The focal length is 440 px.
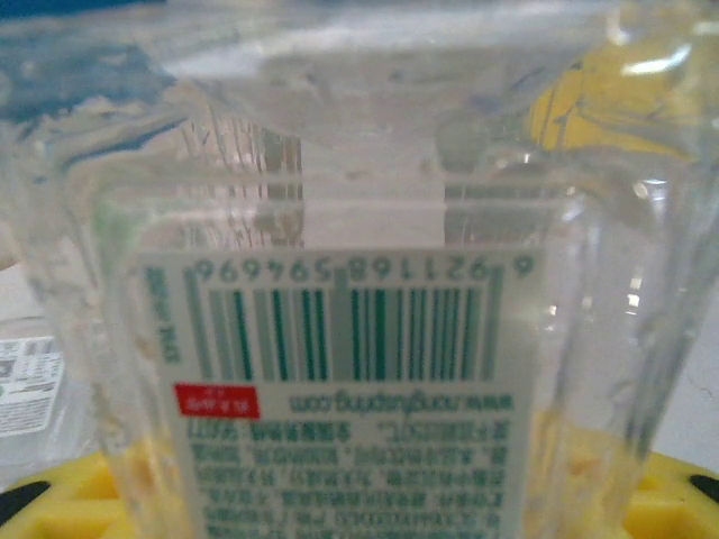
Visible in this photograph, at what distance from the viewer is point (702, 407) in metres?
0.43

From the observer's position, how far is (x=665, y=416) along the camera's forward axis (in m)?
0.42

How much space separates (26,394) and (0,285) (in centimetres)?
19.0

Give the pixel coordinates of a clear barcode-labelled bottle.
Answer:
(360, 281)

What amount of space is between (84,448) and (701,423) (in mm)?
542

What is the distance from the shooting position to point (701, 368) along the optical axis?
18.07 inches

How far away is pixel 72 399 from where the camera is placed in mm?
342

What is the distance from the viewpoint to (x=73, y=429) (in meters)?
0.33

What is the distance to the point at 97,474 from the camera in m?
0.07

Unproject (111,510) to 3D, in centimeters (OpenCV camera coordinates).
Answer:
(-3.4, 3.3, 6.0)

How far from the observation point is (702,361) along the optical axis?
46.6 cm

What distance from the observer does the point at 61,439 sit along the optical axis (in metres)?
0.32

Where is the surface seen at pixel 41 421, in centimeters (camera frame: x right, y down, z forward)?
(-23.4, 11.2, 32.0)
